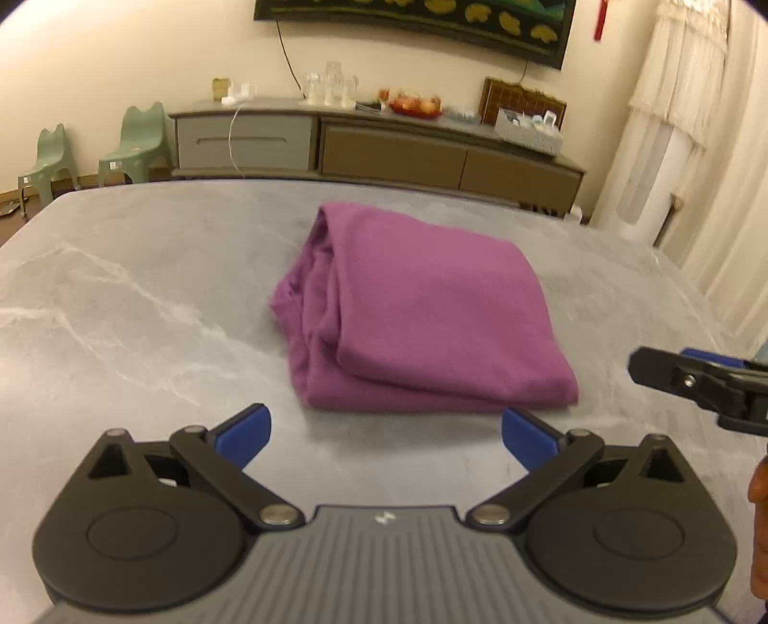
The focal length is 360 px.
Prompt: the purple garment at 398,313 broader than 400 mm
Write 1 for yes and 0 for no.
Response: 0

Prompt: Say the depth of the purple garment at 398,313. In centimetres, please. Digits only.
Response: 23

